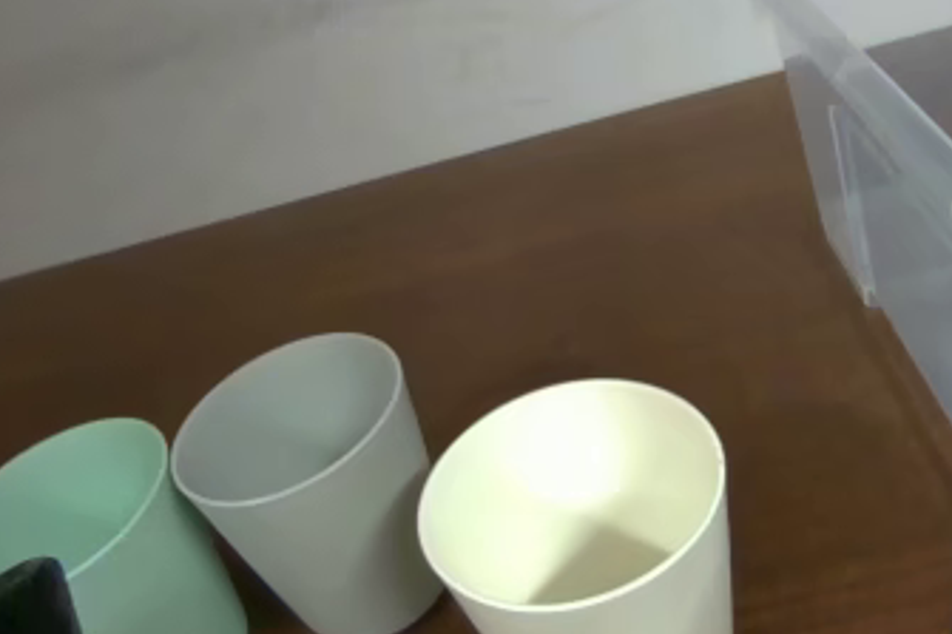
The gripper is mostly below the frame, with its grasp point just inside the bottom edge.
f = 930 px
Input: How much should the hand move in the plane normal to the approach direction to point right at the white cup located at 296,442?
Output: Move the gripper 3.3 inches to the left and 5.0 inches down.
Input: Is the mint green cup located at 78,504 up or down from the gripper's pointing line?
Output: Move the gripper down.
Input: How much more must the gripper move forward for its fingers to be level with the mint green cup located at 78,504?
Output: 7.3 inches.
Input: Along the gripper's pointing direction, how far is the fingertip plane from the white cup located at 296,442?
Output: Around 7.9 inches to go.
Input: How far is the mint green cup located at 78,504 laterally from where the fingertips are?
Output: Approximately 6.3 inches to the left.
